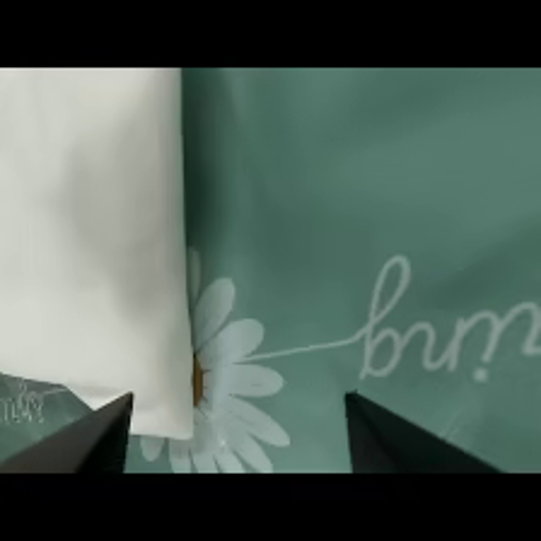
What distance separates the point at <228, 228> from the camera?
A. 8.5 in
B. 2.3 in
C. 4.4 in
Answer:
A. 8.5 in
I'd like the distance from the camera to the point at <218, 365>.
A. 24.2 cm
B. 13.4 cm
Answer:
A. 24.2 cm
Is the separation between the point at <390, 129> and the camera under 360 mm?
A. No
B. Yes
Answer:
B. Yes
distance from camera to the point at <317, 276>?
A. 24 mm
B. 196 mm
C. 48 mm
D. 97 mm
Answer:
B. 196 mm
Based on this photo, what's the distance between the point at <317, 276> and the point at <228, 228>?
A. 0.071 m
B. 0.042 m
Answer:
B. 0.042 m
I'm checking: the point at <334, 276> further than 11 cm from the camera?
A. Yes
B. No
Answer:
A. Yes
